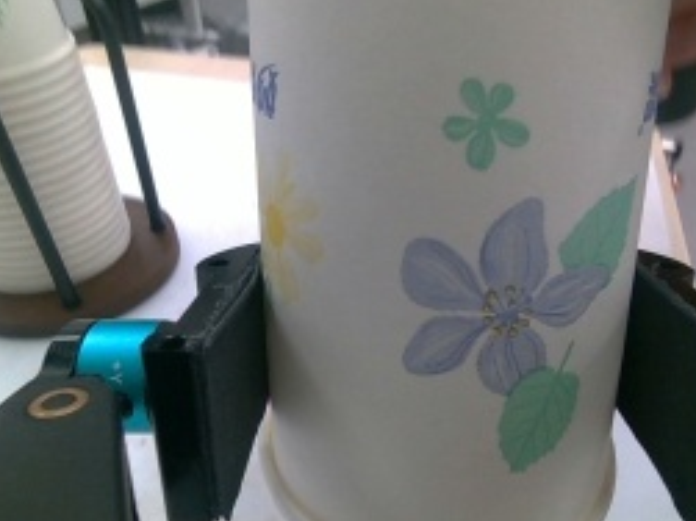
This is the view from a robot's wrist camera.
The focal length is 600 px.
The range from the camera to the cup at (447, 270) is 0.075 metres.
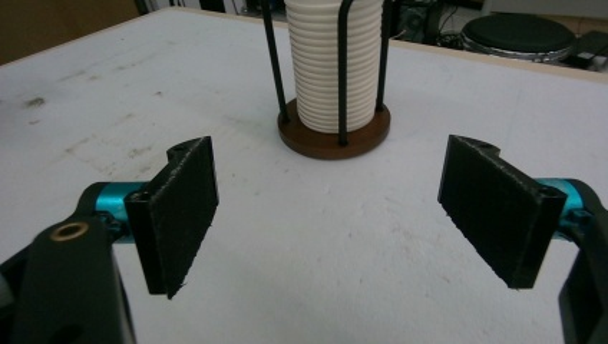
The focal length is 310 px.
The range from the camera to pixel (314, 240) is 0.210 metres.
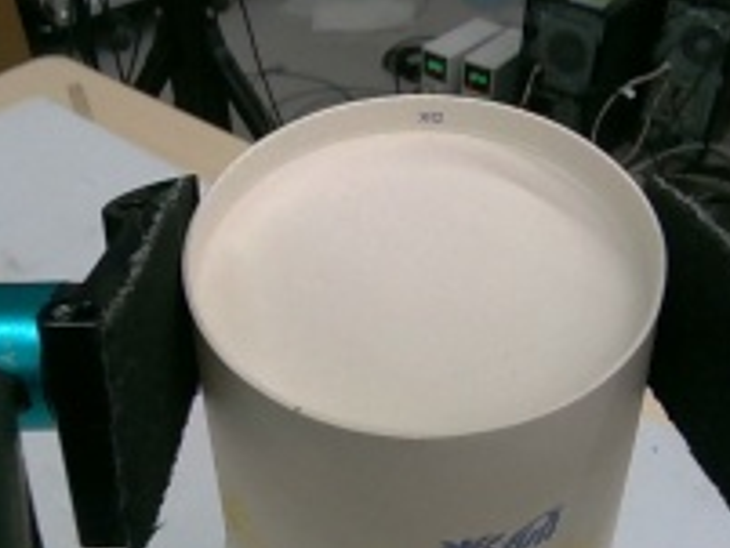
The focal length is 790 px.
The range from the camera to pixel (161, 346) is 0.089 metres.
